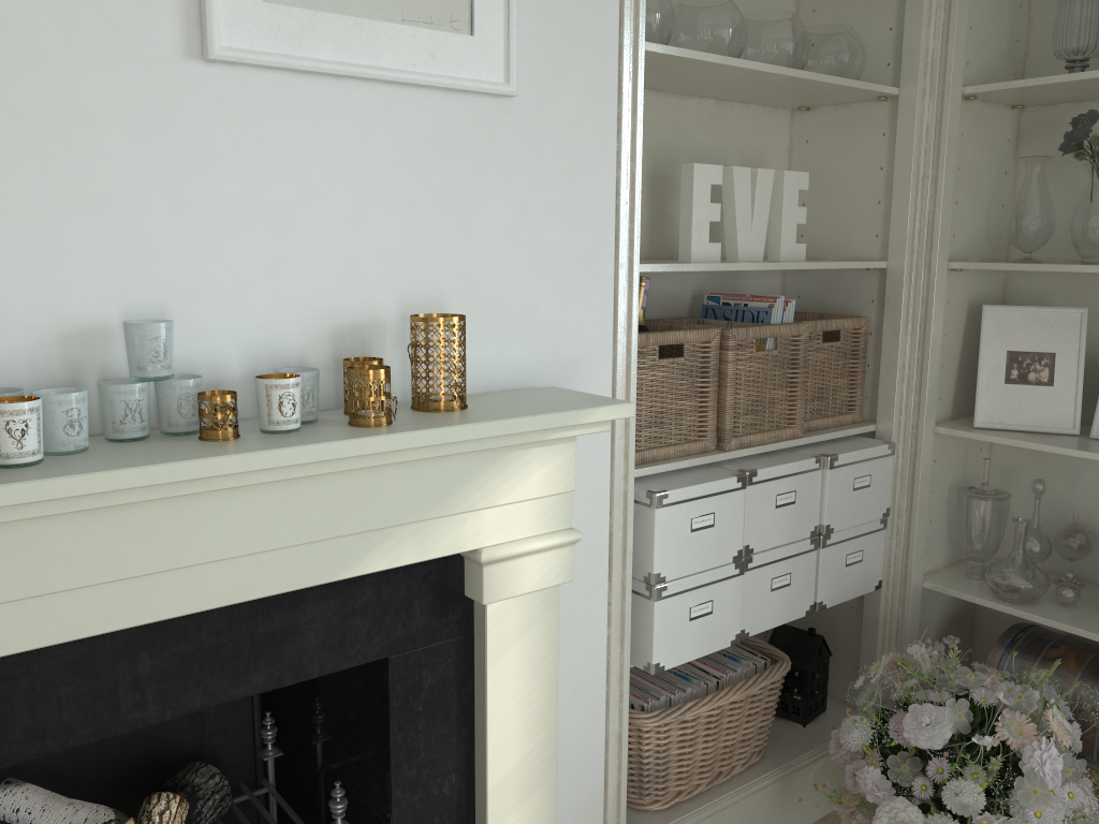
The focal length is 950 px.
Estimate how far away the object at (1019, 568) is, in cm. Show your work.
Edge pixels: (1017, 517), (1017, 603)
True size ≈ 21.0 cm
Apparent size = 603 − 517 = 86 px
Depth = focal length × true size ÷ apparent size = 950 × 21.0 ÷ 86 = 232.0 cm
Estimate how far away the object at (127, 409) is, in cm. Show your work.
Edge pixels: (124, 378), (124, 440)
True size ≈ 7.7 cm
Apparent size = 440 − 378 = 62 px
Depth = focal length × true size ÷ apparent size = 950 × 7.7 ÷ 62 = 118.0 cm
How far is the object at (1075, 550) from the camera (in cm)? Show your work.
Edge pixels: (1076, 513), (1058, 583)
True size ≈ 18.5 cm
Apparent size = √((1076 − 1058)² + (583 − 513)²) = 72 px
Depth = focal length × true size ÷ apparent size = 950 × 18.5 ÷ 72 = 244.1 cm
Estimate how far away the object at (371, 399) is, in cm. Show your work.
Edge pixels: (371, 364), (371, 427)
True size ≈ 8.6 cm
Apparent size = 427 − 364 = 63 px
Depth = focal length × true size ÷ apparent size = 950 × 8.6 ÷ 63 = 129.7 cm
